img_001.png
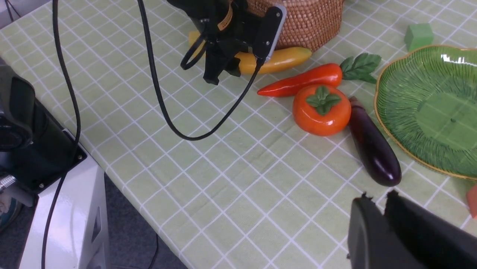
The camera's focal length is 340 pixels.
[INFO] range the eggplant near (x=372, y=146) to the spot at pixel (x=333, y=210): 11 centimeters
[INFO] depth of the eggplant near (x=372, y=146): 48 centimeters
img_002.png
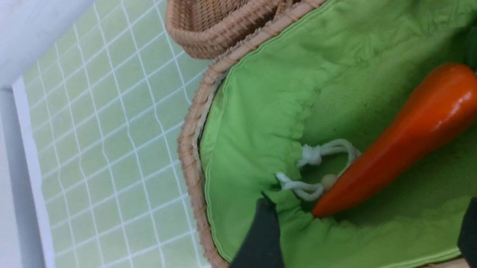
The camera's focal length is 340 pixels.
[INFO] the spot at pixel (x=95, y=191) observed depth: 42 centimeters
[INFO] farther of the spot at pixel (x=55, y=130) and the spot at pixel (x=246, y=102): The spot at pixel (x=55, y=130)
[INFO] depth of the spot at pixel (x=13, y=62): 54 centimeters
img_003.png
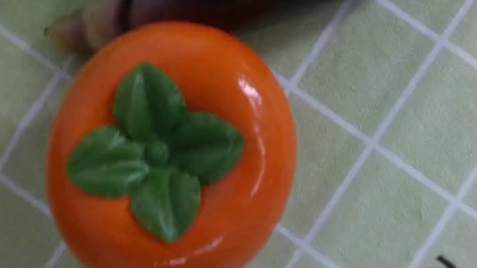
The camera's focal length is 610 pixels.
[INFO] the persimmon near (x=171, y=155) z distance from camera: 18 centimeters
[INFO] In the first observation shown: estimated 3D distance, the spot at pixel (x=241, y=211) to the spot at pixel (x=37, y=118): 32 centimeters
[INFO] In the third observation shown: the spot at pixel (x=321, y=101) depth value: 24 centimeters
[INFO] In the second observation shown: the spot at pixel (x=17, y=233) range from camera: 48 centimeters
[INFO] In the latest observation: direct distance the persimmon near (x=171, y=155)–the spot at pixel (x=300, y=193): 8 centimeters
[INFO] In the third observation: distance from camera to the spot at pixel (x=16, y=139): 25 centimeters
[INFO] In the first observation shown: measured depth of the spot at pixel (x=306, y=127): 51 centimeters
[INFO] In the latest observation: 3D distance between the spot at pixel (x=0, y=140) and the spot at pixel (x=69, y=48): 5 centimeters
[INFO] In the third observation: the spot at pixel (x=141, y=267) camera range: 18 centimeters
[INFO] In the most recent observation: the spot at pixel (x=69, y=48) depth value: 24 centimeters
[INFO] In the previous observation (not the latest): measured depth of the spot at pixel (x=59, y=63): 50 centimeters
